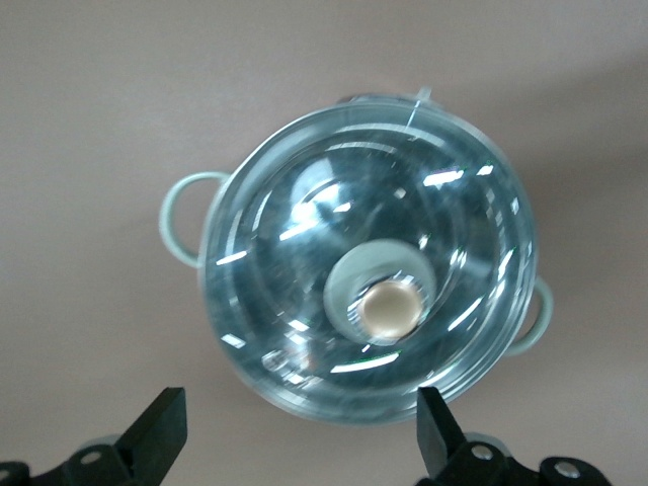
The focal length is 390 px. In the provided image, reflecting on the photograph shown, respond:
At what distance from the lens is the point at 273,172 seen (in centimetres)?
27.6

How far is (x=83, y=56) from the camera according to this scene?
354 millimetres

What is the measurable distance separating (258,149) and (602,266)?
415 millimetres

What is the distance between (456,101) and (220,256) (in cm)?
27.7

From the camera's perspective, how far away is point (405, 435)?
18.71 inches

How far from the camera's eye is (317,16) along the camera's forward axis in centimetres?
36.2

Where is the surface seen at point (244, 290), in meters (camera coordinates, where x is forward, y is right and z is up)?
(0.301, -0.063, -0.033)

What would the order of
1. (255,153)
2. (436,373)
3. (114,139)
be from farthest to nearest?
1. (114,139)
2. (436,373)
3. (255,153)

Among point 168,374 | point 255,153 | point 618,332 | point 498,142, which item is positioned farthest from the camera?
point 618,332

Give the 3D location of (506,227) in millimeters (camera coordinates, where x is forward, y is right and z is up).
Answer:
(295, 135, 15)

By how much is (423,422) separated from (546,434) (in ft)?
1.509

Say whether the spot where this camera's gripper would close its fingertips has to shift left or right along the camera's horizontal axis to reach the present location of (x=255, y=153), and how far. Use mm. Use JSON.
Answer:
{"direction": "left", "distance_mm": 36}

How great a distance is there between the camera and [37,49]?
35.0 centimetres

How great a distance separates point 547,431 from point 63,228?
0.604 meters

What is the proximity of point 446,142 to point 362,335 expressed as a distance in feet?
0.500

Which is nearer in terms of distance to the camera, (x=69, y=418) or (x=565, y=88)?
(x=565, y=88)

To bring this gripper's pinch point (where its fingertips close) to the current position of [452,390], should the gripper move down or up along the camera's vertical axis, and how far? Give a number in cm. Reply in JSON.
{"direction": "down", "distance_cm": 5.3}

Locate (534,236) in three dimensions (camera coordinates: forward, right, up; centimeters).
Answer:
(28.8, 15.3, 0.8)

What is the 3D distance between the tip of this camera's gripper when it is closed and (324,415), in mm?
162

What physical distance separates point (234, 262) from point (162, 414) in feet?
0.547

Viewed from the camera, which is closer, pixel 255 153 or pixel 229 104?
pixel 255 153

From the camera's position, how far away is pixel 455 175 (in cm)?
30.1

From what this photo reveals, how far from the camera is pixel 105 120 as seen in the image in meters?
0.369

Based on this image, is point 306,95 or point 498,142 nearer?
point 306,95

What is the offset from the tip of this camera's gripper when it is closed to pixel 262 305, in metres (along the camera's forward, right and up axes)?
(0.153, -0.042, 0.016)

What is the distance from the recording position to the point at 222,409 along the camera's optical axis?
44.8 cm

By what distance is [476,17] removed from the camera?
372 mm
